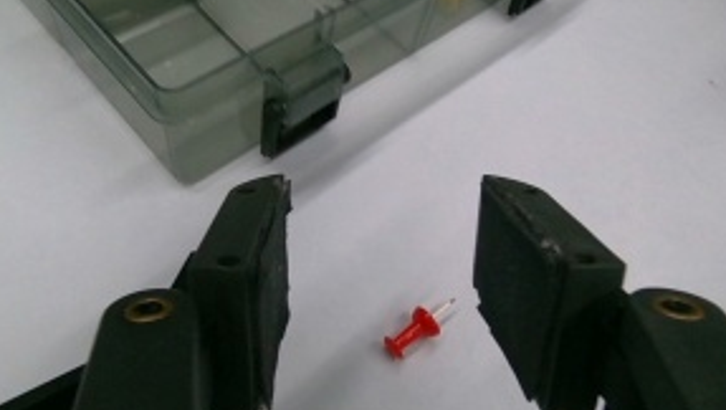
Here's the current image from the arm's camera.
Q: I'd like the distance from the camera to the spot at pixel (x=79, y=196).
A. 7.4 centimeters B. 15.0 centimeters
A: B
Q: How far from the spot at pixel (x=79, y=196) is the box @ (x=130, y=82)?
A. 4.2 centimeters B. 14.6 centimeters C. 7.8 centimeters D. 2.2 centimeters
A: A
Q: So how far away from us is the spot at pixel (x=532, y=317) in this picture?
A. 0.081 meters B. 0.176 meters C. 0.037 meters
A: A
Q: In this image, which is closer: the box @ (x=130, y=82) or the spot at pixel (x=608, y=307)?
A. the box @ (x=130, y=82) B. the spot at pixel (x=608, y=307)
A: B
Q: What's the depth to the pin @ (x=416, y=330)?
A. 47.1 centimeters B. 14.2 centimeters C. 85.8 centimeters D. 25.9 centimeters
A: B
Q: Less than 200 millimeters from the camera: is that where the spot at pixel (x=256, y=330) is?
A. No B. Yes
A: B
